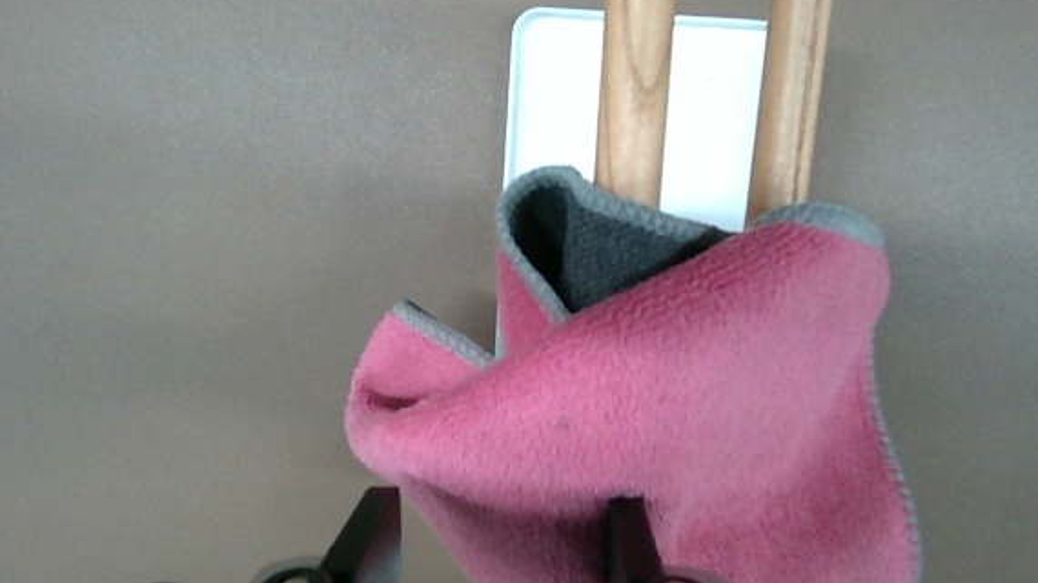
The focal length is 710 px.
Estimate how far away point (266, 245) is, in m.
0.284
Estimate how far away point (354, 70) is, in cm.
27.3
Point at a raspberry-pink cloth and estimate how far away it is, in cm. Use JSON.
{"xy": [687, 368], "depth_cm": 13.4}
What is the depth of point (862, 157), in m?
0.276
